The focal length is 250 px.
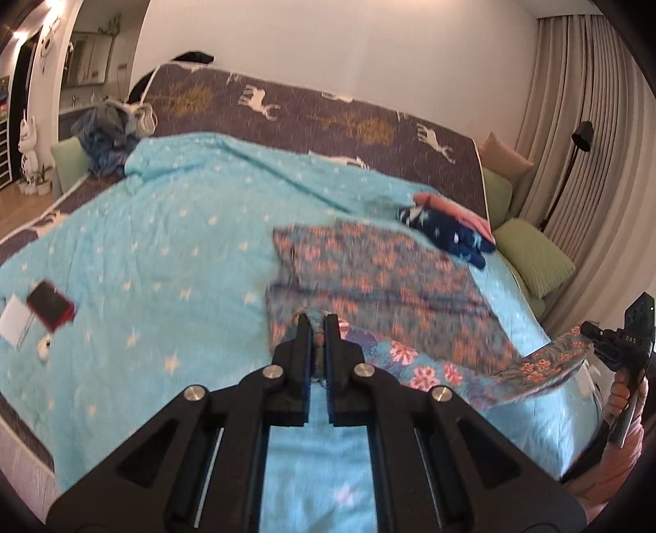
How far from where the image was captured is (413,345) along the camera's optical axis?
313 mm

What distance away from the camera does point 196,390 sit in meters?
0.064

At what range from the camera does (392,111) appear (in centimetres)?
119.7

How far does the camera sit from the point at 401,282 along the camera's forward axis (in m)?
0.429

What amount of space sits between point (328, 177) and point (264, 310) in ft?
2.345

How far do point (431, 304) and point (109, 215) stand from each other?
2.789ft

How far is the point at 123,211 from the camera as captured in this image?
0.572 m

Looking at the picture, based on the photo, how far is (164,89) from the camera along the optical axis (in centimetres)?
90.1

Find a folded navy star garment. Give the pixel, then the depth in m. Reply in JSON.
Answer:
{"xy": [447, 234], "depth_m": 0.604}

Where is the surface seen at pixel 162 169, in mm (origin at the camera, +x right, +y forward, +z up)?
(-569, 759, 336)

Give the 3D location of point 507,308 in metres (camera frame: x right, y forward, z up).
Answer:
(0.480, 0.494, -0.120)

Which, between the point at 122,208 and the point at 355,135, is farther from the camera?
the point at 355,135

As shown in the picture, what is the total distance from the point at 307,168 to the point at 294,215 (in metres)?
0.416

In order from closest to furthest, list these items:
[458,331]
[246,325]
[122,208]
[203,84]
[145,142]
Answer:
1. [246,325]
2. [458,331]
3. [122,208]
4. [145,142]
5. [203,84]

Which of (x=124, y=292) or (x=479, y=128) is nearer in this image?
(x=124, y=292)

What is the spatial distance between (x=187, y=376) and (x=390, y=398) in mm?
242

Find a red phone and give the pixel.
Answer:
(51,306)

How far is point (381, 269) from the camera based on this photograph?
0.454 metres

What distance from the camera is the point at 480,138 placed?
128.8 centimetres

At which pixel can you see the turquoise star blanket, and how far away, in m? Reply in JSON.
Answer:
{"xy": [164, 230], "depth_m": 0.518}
